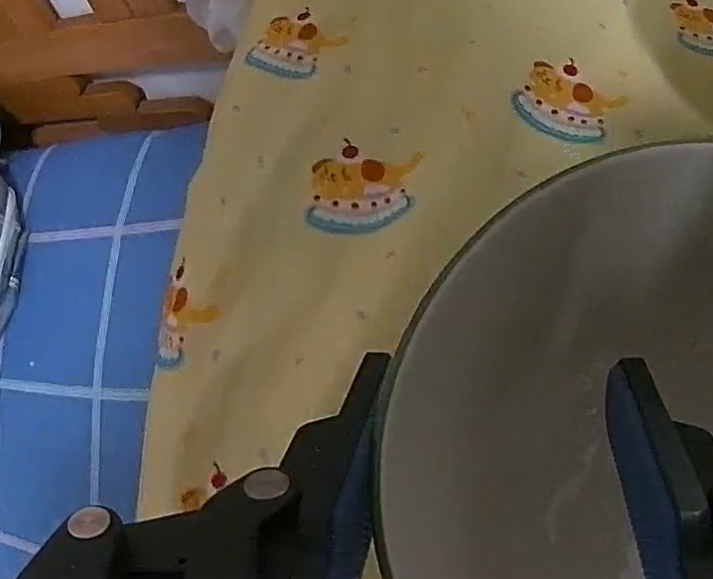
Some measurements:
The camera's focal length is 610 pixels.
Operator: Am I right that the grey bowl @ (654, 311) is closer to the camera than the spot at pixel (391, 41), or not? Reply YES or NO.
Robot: YES.
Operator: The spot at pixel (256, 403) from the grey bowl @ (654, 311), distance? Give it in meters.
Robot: 0.117
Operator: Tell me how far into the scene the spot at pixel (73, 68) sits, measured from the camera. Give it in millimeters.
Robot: 614
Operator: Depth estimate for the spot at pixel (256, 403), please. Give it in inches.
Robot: 7.2
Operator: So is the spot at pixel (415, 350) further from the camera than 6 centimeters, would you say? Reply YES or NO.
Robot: YES.
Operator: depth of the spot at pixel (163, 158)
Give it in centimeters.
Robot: 60.1
